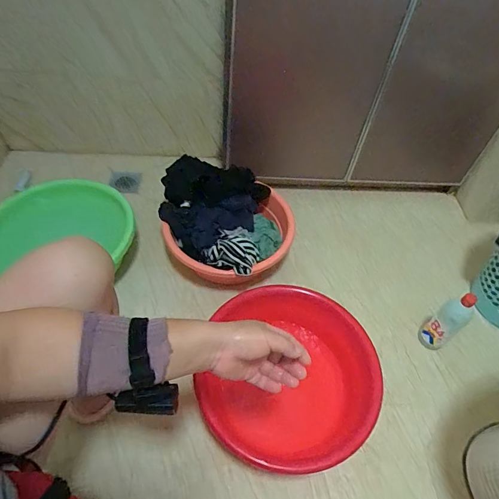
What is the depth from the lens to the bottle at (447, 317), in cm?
84.1
